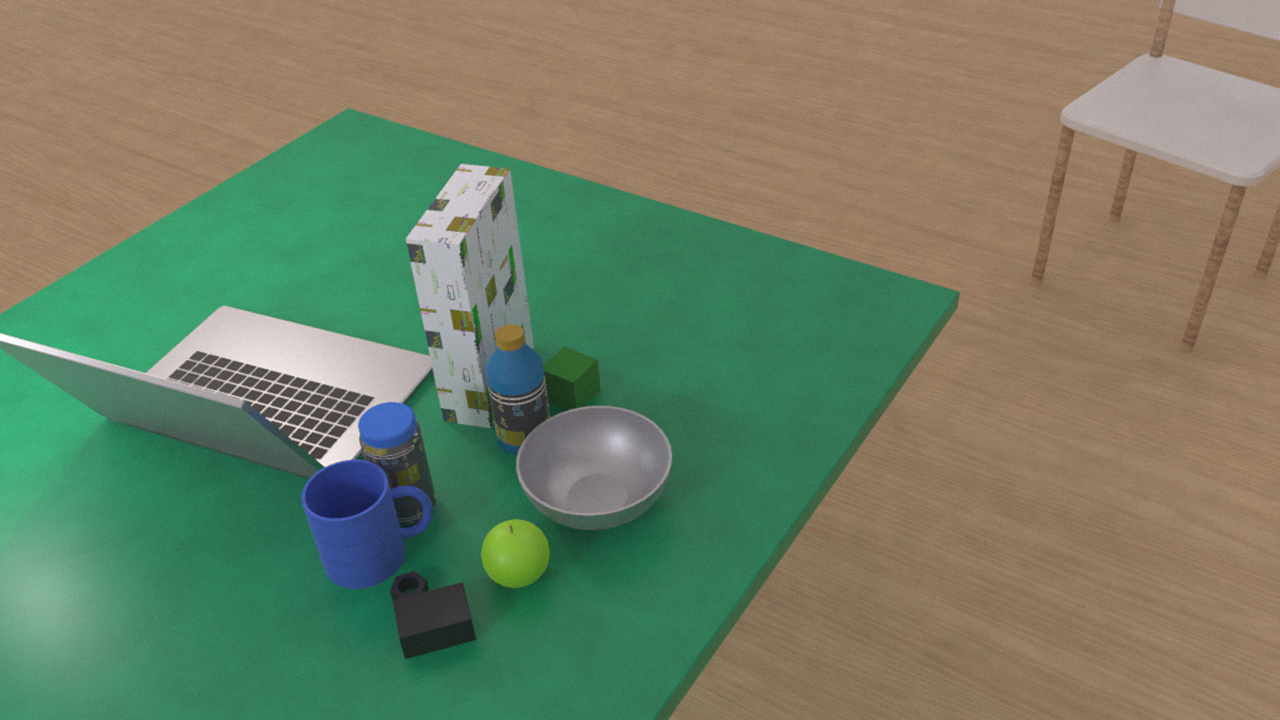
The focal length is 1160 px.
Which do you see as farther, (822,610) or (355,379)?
(822,610)

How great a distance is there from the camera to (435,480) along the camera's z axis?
127.8 cm

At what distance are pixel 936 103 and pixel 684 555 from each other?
107.68 inches

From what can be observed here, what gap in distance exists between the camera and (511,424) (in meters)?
1.27

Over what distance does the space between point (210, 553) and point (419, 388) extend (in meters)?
0.31

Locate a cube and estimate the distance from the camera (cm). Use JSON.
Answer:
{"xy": [571, 379], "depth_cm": 132.6}

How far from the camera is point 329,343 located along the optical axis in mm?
1458

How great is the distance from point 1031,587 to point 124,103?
3225 millimetres

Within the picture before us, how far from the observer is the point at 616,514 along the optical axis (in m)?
1.15

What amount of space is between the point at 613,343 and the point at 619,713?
53.3 centimetres

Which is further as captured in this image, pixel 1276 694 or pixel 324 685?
pixel 1276 694

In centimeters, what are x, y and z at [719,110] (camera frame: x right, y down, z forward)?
(24.7, -77.6, 360.5)

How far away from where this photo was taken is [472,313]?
1.24 m

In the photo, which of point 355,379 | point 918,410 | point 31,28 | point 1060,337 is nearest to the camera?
point 355,379

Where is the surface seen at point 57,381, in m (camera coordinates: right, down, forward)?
(-0.644, 0.024, 1.281)

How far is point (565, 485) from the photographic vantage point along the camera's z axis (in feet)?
4.12

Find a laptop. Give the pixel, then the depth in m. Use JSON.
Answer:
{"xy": [254, 369], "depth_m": 1.425}

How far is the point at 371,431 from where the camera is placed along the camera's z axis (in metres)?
1.15

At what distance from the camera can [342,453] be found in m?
1.30
